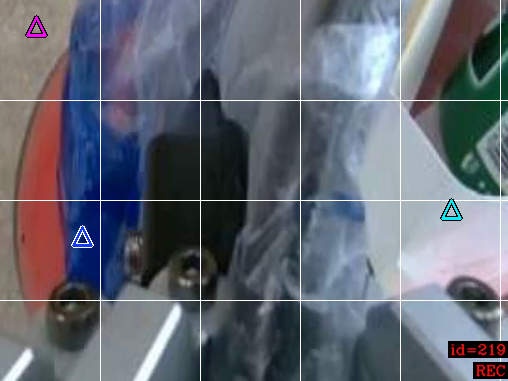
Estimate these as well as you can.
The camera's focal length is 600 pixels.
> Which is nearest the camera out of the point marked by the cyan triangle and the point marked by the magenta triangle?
the point marked by the cyan triangle
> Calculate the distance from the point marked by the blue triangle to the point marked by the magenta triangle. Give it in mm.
372 millimetres
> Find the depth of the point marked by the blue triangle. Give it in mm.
147 millimetres
